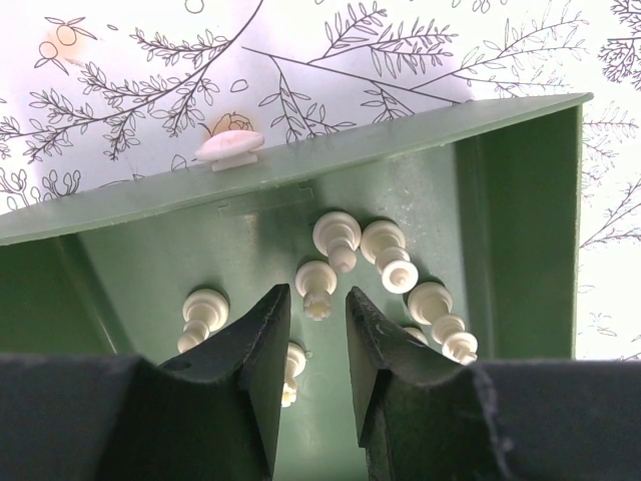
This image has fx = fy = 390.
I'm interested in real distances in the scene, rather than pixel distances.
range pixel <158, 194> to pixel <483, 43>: 5 inches
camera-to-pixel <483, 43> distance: 6 inches
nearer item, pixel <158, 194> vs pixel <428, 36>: pixel <158, 194>
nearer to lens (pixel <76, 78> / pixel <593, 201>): pixel <76, 78>
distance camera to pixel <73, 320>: 6 inches
